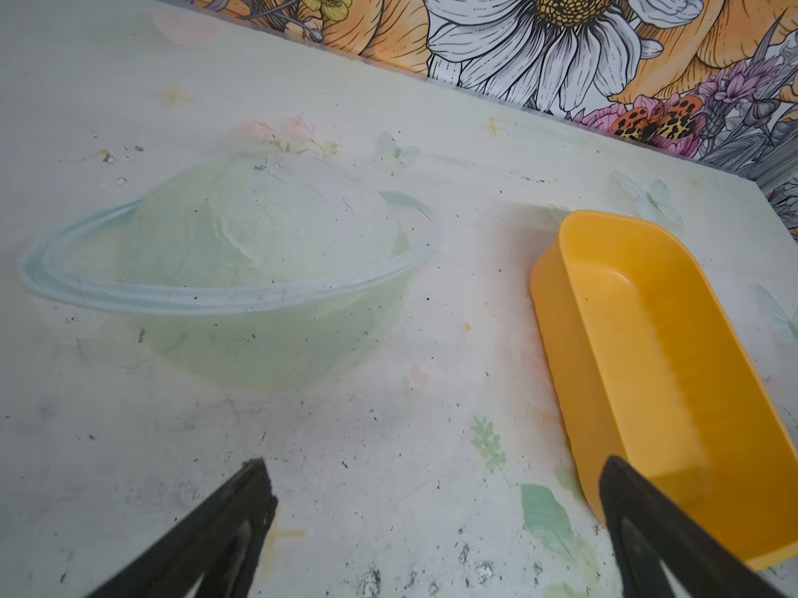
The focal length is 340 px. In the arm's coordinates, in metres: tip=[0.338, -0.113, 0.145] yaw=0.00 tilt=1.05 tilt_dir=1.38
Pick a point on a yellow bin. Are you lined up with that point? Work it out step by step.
Yellow bin: at (664, 399)
Where the gripper would land if lowered straight down: (365, 501)
Gap right in the image ≈ 0.275 m
Gap up in the image ≈ 0.078 m
Image right, in the arm's axes = (cos(yaw), sin(yaw)) = (cos(0.00), sin(0.00)) = (1.000, 0.000)
Image up, in the arm's axes = (-sin(yaw), cos(yaw)) = (0.000, 1.000)
Move = gap right * image right + gap up * image up = 0.275 * (1.000, 0.000) + 0.078 * (0.000, 1.000) = (0.275, 0.078) m
Goal = tip + move = (0.338, -0.113) + (0.275, 0.078) = (0.613, -0.035) m
Distance to move = sqrt(0.275^2 + 0.078^2) = 0.286 m
Lined up (within 0.02 m)? 0.286 >= 0.02, so no
